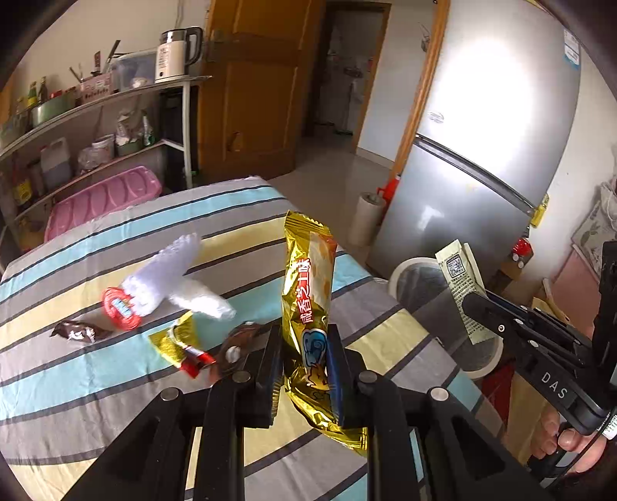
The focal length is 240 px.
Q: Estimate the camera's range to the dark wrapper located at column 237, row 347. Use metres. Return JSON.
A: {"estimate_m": 0.178}
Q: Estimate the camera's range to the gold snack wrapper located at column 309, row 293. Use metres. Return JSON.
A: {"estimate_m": 0.102}
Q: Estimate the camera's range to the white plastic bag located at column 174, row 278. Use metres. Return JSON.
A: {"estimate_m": 0.196}
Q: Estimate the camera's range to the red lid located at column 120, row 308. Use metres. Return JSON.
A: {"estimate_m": 0.167}
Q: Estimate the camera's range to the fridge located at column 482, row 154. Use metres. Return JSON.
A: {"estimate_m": 0.503}
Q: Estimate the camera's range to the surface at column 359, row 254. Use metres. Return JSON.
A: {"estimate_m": 1.114}
